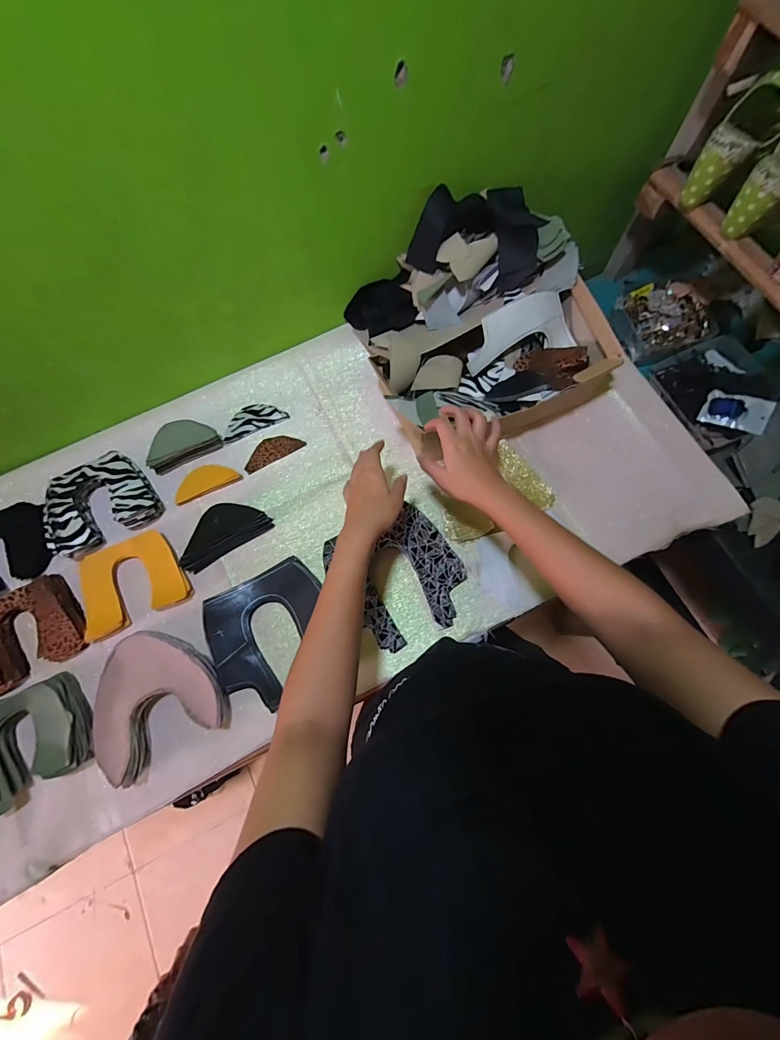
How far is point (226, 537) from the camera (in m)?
0.584
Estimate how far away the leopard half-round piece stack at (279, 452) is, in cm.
65.6
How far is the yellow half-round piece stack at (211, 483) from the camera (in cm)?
63.6
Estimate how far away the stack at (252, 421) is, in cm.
66.8
